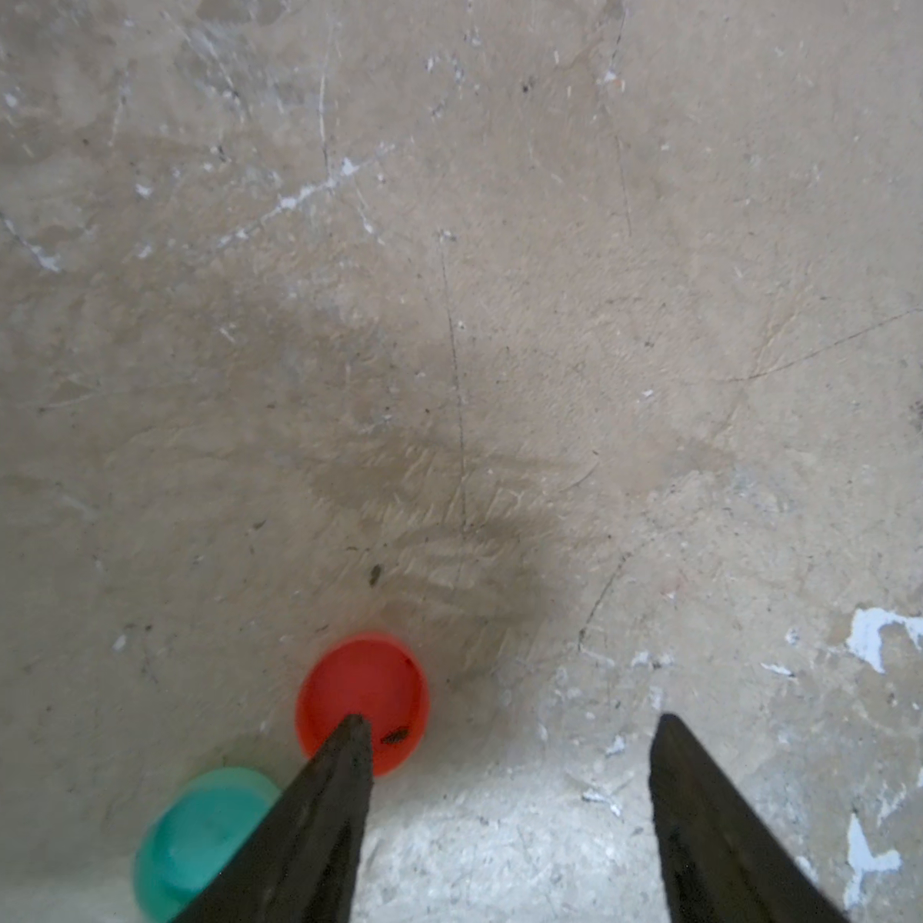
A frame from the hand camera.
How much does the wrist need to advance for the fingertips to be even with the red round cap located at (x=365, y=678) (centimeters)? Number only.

1.6

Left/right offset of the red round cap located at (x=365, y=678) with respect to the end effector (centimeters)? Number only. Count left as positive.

+3.2

